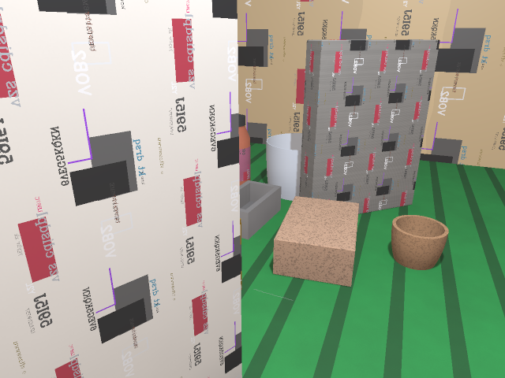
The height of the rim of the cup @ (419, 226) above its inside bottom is 35 mm.
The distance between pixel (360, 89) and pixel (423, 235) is 180 mm.
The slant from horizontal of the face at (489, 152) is 90°.
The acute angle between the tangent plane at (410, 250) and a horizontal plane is 83°.
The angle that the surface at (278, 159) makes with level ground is 89°.
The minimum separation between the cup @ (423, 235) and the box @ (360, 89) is 87 mm.
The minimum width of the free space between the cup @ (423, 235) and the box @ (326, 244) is 35 mm.
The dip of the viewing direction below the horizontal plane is 22°.
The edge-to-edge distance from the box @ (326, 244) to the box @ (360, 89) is 12 mm.
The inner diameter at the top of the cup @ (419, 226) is 46 mm.
